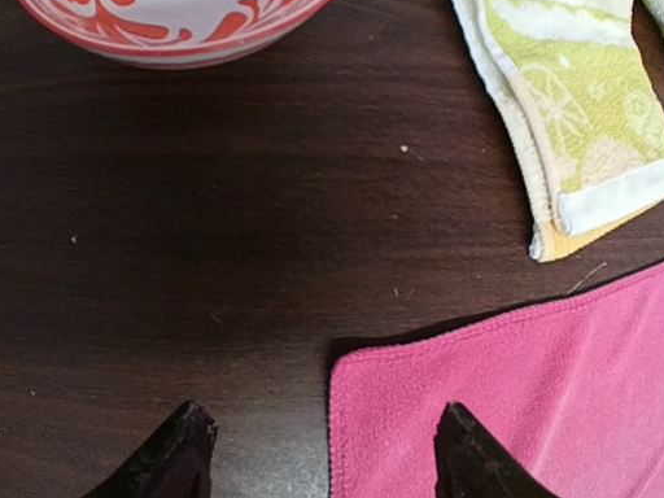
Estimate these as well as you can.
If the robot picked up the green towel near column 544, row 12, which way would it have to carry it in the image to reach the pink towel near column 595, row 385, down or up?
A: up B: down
B
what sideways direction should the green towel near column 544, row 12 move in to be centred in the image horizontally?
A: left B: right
A
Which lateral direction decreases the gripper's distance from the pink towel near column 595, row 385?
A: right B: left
A
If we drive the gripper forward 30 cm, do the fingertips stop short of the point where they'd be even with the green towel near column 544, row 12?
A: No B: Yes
A
